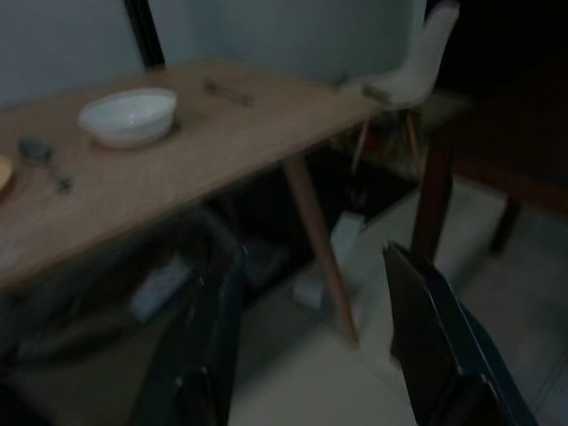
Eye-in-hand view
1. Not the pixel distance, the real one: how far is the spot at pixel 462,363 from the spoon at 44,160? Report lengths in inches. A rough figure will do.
about 25 in
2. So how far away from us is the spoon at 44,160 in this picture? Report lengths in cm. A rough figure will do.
about 55 cm
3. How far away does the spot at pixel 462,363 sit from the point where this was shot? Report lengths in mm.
about 66 mm
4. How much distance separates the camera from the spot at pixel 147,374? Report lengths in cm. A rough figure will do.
about 7 cm
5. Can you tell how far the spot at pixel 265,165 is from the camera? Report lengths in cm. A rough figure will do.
about 52 cm
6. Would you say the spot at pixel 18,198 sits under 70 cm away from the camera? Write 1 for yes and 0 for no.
1
